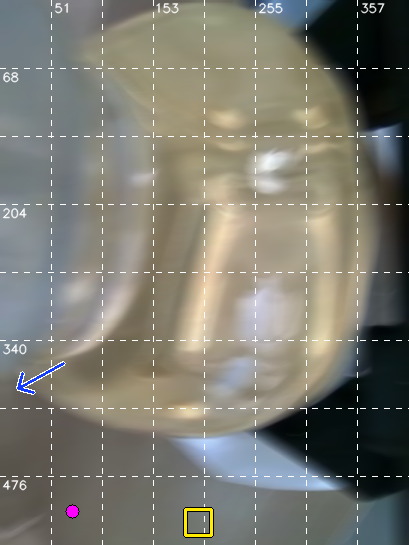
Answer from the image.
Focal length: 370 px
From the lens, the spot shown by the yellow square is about 35.9 centimetres away.
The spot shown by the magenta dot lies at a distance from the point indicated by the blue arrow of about 20.3 centimetres.
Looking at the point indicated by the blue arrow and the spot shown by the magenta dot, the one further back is the point indicated by the blue arrow.
